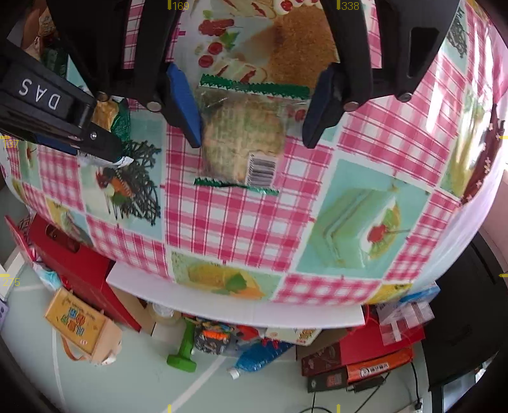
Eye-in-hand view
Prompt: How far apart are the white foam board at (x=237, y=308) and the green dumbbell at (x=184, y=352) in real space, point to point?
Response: Approx. 0.294 m

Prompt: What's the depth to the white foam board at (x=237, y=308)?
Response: Approx. 0.224 m

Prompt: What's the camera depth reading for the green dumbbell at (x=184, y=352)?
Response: Approx. 0.332 m

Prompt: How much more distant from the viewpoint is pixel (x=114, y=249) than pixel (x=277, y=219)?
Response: Approx. 0.036 m

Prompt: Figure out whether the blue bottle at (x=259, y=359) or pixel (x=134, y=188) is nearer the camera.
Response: Pixel (x=134, y=188)

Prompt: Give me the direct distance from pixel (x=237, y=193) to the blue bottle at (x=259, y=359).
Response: Approx. 0.426 m

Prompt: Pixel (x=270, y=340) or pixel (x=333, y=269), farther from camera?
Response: Pixel (x=270, y=340)

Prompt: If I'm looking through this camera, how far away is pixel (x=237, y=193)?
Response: Approx. 0.151 m

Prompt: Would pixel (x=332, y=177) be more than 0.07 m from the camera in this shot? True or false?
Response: True

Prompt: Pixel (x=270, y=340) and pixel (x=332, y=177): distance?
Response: Approx. 0.415 m

